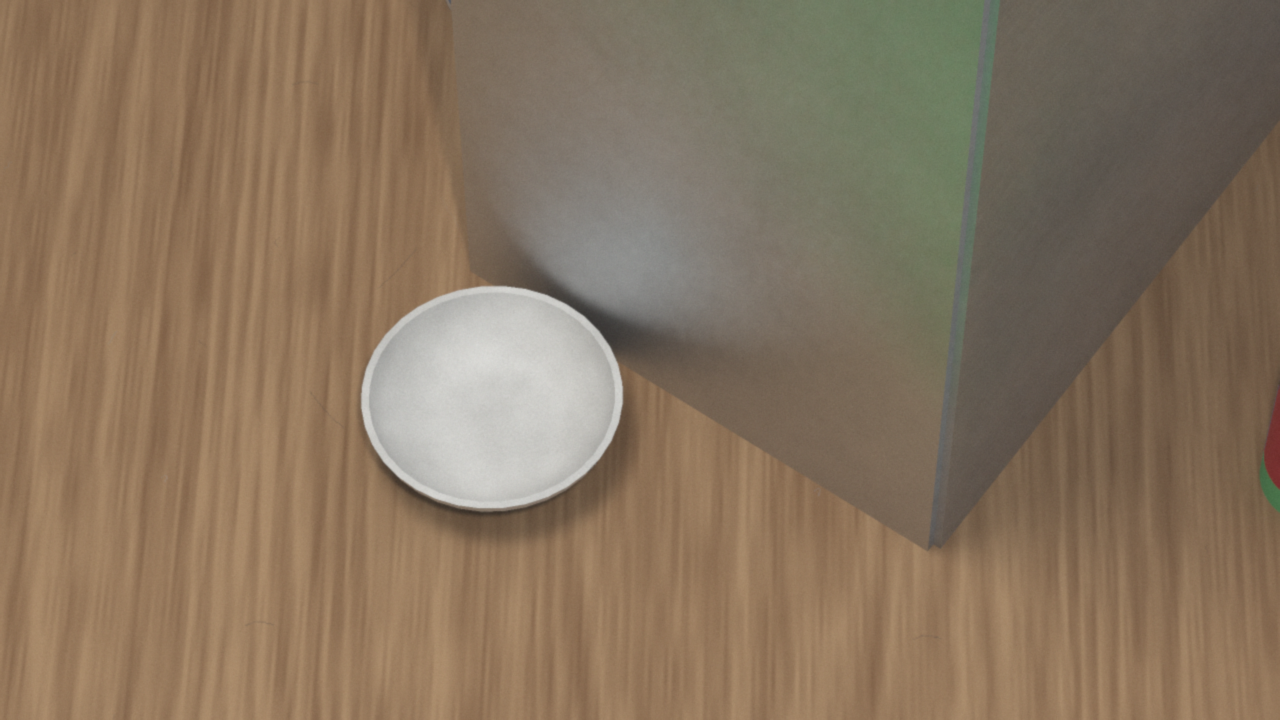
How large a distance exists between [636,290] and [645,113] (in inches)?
4.87

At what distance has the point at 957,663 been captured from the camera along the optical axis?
165.0 cm

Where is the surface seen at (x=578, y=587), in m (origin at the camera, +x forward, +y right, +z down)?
(1.669, -0.024, 0.089)

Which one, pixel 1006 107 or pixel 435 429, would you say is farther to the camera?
pixel 435 429

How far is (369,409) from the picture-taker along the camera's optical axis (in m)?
1.68

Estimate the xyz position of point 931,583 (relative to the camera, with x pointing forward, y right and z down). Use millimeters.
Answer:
(1669, 115, 88)

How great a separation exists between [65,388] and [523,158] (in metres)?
0.22

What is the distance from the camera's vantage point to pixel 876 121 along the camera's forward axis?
1468 millimetres

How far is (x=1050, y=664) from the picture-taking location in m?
1.65

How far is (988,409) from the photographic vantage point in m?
1.63

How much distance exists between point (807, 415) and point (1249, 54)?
9.03 inches

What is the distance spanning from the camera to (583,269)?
168.5 cm

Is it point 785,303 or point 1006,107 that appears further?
point 785,303

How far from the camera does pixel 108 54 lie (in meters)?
1.81

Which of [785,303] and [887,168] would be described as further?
[785,303]

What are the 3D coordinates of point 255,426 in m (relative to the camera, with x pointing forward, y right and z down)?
(1.710, -0.155, 0.027)

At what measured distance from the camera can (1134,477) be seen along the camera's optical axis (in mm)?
1695

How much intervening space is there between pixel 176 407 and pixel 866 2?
0.42 m

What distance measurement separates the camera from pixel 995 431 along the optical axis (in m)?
1.66

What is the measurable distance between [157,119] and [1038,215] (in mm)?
429

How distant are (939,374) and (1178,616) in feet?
0.54
